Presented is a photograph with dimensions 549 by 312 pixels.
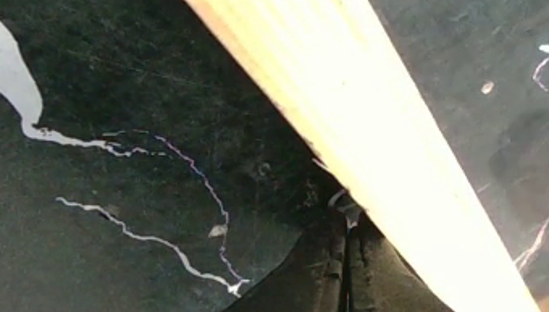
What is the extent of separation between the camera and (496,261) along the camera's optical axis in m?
0.158

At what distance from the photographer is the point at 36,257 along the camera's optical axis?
12.4cm

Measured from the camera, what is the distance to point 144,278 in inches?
5.45

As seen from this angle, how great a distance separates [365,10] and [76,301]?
7.8 cm

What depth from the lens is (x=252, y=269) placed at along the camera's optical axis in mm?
150

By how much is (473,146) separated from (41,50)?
9.3 cm

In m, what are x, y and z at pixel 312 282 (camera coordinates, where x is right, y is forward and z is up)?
(0.006, 0.099, -0.018)

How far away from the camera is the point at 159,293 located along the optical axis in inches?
5.63

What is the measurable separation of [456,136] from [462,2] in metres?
0.034

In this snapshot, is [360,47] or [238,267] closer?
[360,47]

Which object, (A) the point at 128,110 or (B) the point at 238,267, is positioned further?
(B) the point at 238,267

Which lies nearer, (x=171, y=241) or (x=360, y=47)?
(x=360, y=47)

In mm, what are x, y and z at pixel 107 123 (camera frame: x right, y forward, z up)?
(-25, 111, 5)

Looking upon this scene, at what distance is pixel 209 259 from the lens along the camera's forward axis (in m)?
0.142

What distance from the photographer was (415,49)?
12.4 cm

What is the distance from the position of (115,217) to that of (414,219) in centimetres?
5.5

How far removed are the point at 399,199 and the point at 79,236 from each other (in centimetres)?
5.7

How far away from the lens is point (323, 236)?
122mm

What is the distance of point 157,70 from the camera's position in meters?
0.108

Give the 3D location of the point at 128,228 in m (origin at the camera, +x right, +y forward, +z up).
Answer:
(-0.025, 0.128, -0.013)

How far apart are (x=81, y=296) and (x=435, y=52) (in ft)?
0.262
